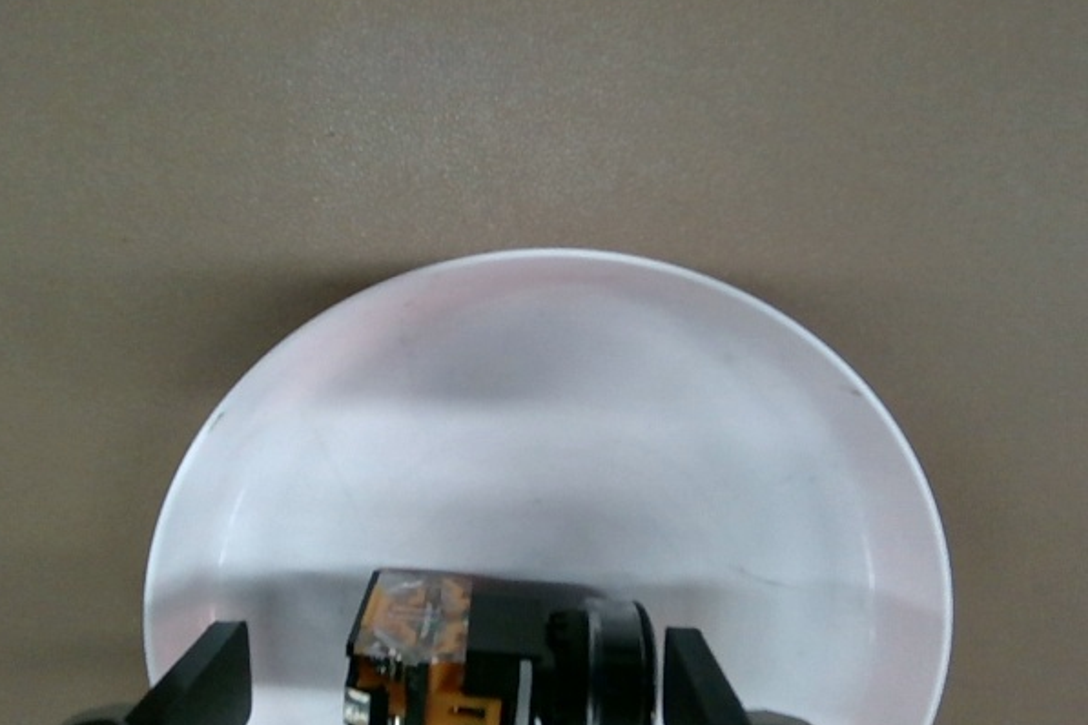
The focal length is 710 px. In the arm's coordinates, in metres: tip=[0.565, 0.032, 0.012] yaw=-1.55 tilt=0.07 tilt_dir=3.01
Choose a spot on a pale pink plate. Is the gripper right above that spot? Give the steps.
Pale pink plate: at (562, 419)
Spot straight below the gripper: (462, 643)
Offset right in the image ≈ 0.024 m
Offset up in the image ≈ 0.051 m
Image right, in the arm's axes = (cos(yaw), sin(yaw)) = (cos(-1.55), sin(-1.55)) = (0.021, -1.000)
Image up, in the arm's axes = (-sin(yaw), cos(yaw)) = (1.000, 0.021)
Move = offset right * image right + offset up * image up = 0.024 * (0.021, -1.000) + 0.051 * (1.000, 0.021) = (0.052, -0.023) m
Goal = tip + move = (0.565, 0.032) + (0.052, -0.023) = (0.617, 0.009) m
Length of the move = sqrt(0.052^2 + (-0.023)^2) = 0.057 m
Lined up (within 0.02 m)? 0.057 >= 0.02, so no
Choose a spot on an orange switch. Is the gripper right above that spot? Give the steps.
Orange switch: at (496, 684)
Spot straight below the gripper: (462, 643)
Offset right in the image ≈ 0.008 m
Offset up in the image ≈ 0.003 m
Image right, in the arm's axes = (cos(yaw), sin(yaw)) = (cos(-1.55), sin(-1.55)) = (0.021, -1.000)
Image up, in the arm's axes = (-sin(yaw), cos(yaw)) = (1.000, 0.021)
Move = offset right * image right + offset up * image up = 0.008 * (0.021, -1.000) + 0.003 * (1.000, 0.021) = (0.003, -0.008) m
Goal = tip + move = (0.565, 0.032) + (0.003, -0.008) = (0.568, 0.024) m
Length of the move = sqrt(0.003^2 + (-0.008)^2) = 0.009 m
Lined up (within 0.02 m)? 0.009 < 0.02, so yes
